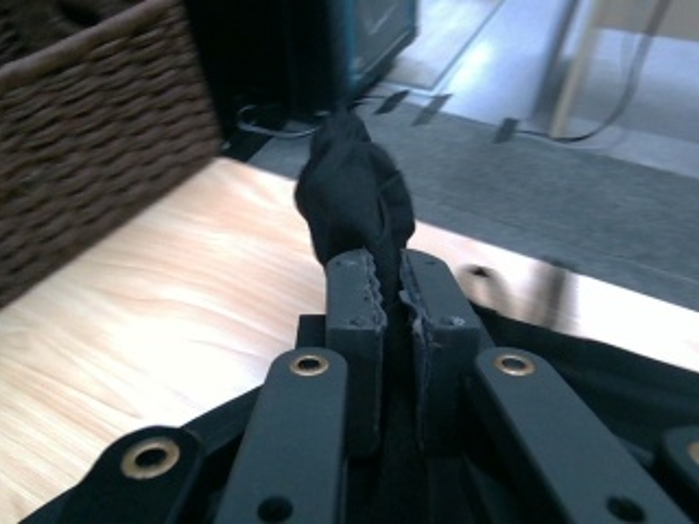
> Which has the larger depth value, the surface at <46, 269> or the surface at <455, 337>?
The surface at <46, 269>
> distance camera the surface at <632, 239>
A rough figure will do.
1237 mm
> Estimate the distance that separates the surface at <649, 134> and the surface at <654, 284>. A rough figure will do.
632 mm
> What distance is the surface at <503, 383> from the camera at? A rough figure will do.
69 mm
> Give me the range from the camera to the surface at <1, 86>. A rough figure will do.
242 mm
